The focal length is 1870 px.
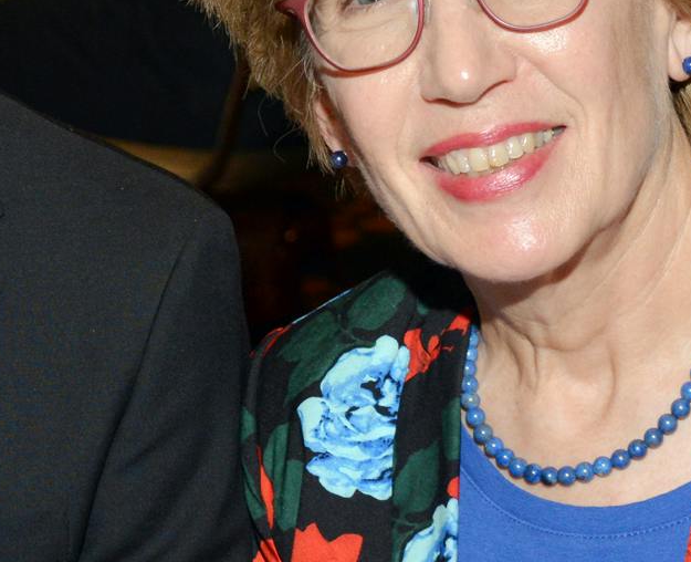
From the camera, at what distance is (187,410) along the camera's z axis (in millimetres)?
1626

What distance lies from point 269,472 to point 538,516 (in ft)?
0.83

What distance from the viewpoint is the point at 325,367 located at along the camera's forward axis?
1824mm

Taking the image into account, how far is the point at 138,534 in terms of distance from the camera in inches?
62.9

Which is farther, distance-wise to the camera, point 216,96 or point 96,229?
point 216,96

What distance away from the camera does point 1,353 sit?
1574 millimetres

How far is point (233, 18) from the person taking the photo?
1.84 metres

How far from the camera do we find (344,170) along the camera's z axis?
1.86 meters

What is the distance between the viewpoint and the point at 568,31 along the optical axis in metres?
1.59

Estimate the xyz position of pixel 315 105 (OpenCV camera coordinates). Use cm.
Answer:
(-3, -17, 182)

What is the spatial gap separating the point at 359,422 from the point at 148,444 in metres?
0.26

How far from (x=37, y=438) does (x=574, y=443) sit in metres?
0.50

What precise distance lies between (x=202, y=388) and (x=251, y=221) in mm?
2603

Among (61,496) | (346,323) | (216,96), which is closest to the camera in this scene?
(61,496)

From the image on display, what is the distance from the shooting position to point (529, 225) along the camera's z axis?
1.61 meters

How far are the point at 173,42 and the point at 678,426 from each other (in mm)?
2000

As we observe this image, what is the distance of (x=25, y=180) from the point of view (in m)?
1.66

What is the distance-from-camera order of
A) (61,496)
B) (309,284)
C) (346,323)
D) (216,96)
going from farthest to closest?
(309,284) > (216,96) > (346,323) > (61,496)

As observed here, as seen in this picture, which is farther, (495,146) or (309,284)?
(309,284)

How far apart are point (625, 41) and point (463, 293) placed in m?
0.35

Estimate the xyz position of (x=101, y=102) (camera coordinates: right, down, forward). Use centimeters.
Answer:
(-46, -34, 349)

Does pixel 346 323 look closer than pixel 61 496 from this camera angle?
No

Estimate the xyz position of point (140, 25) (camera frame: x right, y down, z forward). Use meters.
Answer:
(-0.39, -0.49, 3.55)
